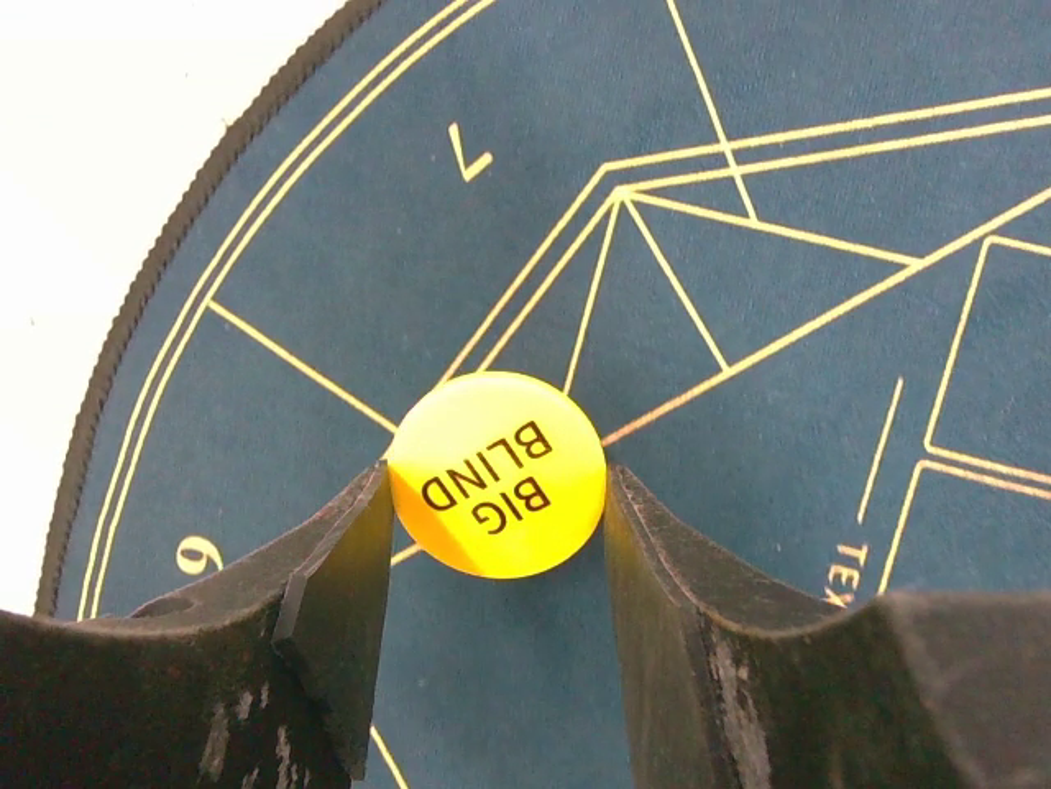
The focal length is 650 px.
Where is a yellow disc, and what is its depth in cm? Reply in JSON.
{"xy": [495, 459], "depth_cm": 14.2}
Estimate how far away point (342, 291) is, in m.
0.194
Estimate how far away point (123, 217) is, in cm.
20.6
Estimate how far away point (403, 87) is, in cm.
19.0
